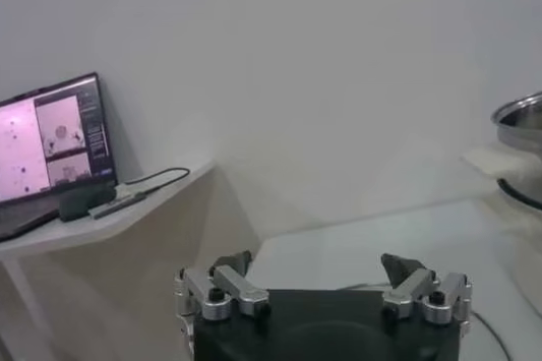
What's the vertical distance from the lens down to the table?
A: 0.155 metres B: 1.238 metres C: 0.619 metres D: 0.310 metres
D
